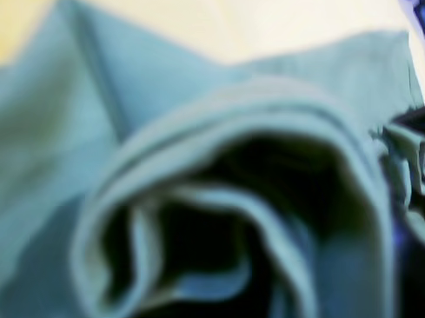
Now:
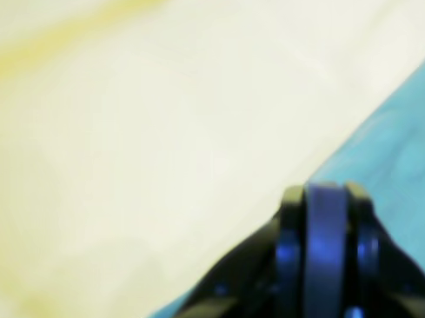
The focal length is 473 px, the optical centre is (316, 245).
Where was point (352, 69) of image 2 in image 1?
[242, 5]
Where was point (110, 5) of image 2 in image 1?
out of view
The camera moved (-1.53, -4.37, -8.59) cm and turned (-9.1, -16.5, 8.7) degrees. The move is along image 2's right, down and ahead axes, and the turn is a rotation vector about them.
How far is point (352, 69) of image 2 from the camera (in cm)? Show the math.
In image 1: (242, 5)
Lens distortion: small
With the camera's turn undone = (242, 5) rotated by (9.1, 16.5, -8.7) degrees = (334, -89)
Shift in y = -89 - 69 = -158 px
Pixels from centre = -89 - 245 = -334 px
Depth = (focal length * move down - pixels from centre * move ahead) / shift = (473 * (-4.37) - (-334) * (-8.59)) / (-158) = (-2067.01 - 2869.06) / (-158) = -4936.07 / (-158) = 31.2 cm
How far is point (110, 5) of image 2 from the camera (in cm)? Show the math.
In image 1: out of view, so can't triangulate
Depth ~ 22.1 cm
